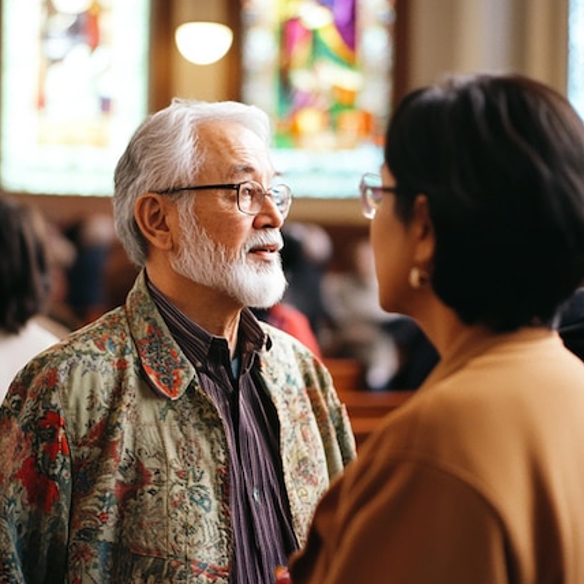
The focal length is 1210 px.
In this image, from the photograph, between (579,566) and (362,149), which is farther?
(362,149)

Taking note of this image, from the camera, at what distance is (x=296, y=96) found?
10491mm

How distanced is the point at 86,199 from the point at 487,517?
8.97 m

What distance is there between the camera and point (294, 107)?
10469 mm

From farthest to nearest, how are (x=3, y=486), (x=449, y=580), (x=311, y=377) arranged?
(x=311, y=377) → (x=3, y=486) → (x=449, y=580)

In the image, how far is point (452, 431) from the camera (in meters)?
1.11

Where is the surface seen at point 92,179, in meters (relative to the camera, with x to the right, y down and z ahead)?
(-1.66, -0.93, 9.96)

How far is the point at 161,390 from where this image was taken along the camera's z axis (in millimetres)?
1761

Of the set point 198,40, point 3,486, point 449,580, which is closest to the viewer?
point 449,580

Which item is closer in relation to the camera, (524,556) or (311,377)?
(524,556)

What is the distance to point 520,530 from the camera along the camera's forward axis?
1104mm

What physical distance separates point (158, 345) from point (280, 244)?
31 centimetres

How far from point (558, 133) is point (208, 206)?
0.86 meters

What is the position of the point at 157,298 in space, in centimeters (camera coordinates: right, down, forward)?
(-21, 1, 192)

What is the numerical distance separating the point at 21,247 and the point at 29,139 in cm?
750

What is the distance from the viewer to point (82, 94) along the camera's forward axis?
1006 cm

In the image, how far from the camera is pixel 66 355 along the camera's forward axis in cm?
175

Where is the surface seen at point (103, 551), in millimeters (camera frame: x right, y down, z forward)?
(-264, 363, 1691)

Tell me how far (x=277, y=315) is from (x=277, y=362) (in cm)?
171

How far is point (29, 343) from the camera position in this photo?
269 centimetres

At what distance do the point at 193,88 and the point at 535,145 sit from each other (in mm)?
9046

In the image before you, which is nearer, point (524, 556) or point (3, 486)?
point (524, 556)

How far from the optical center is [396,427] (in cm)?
115
